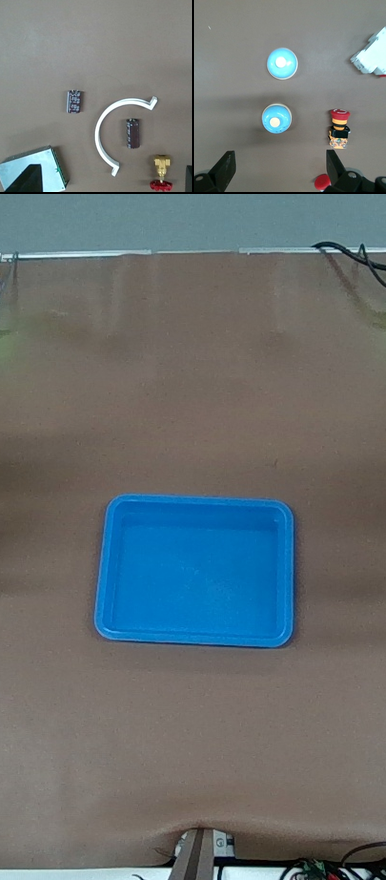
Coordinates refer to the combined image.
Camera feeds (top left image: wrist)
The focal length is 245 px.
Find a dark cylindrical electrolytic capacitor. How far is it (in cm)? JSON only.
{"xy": [133, 131], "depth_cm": 53.2}
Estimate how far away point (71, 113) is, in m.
0.551
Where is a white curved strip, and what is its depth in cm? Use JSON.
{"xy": [97, 135], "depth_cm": 53.6}
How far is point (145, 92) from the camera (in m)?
0.549
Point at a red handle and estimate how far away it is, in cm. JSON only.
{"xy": [161, 186], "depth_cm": 53.7}
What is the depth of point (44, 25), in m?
0.528
